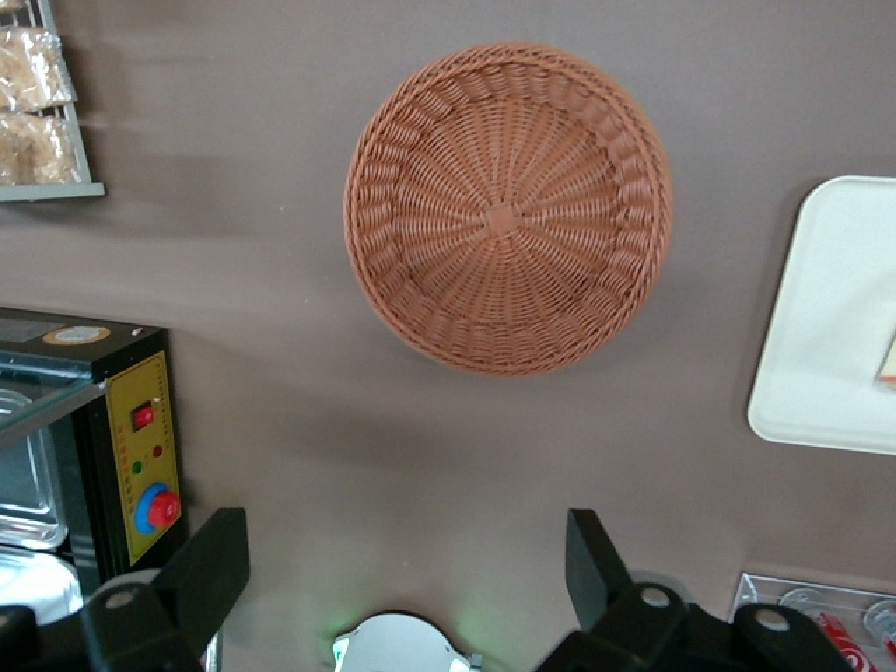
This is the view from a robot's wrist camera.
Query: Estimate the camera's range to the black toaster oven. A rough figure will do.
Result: about 0.55 metres
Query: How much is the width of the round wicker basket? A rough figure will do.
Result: about 0.29 metres
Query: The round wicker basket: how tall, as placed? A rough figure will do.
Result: about 0.06 metres
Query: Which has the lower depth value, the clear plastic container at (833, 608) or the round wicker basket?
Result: the round wicker basket
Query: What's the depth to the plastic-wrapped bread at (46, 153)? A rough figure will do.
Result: about 0.54 metres
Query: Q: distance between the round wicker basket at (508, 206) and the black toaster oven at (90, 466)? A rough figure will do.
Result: about 0.50 metres
